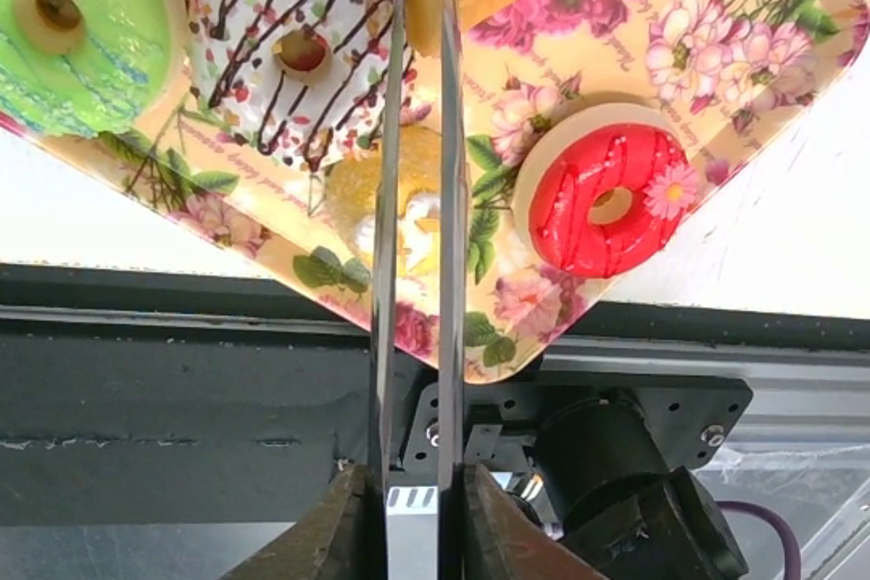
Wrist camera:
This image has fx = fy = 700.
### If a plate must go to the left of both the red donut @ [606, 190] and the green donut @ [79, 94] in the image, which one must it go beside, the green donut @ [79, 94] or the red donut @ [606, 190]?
The green donut

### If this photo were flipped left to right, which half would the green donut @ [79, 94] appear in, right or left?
Right

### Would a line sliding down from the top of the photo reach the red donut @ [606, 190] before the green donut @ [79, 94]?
No

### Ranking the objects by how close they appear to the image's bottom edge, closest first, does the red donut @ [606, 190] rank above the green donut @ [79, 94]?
Yes

